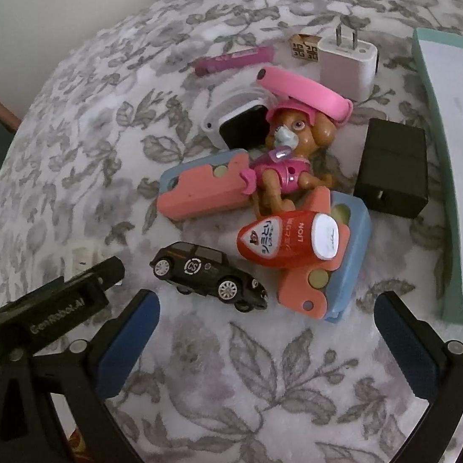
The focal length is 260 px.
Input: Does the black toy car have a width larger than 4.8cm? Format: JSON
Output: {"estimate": false}
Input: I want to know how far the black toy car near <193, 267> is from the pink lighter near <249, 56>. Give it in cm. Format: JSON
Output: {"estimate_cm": 19.7}
